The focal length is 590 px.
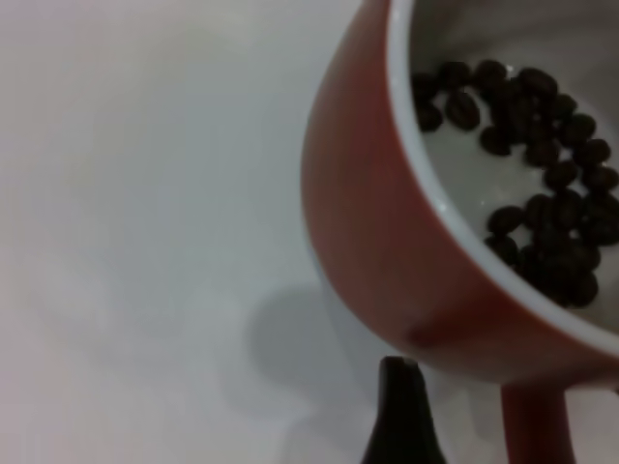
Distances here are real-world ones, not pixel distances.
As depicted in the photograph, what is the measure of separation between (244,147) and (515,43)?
0.085 m

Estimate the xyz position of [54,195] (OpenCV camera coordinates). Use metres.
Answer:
(-0.066, -0.011, 0.158)

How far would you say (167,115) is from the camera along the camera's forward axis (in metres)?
0.163

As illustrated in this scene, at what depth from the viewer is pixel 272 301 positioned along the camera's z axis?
160 mm

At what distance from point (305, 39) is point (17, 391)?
4.81 inches

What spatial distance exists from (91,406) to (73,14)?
106mm

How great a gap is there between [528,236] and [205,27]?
109 mm

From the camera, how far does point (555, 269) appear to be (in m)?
0.166

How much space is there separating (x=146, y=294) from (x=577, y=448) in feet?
0.410

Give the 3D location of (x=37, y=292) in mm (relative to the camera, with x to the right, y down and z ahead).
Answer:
(-70, 15, 155)

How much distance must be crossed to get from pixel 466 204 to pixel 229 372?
81 mm

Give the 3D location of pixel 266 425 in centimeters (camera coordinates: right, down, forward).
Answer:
(-1.0, 5.0, 15.7)

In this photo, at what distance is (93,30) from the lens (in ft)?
0.535

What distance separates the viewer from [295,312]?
16.0cm

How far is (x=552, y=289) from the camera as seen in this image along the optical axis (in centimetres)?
16.7

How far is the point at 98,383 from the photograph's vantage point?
15.4 centimetres

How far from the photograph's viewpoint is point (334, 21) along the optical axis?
0.555 feet

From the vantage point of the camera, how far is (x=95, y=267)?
15.7 centimetres
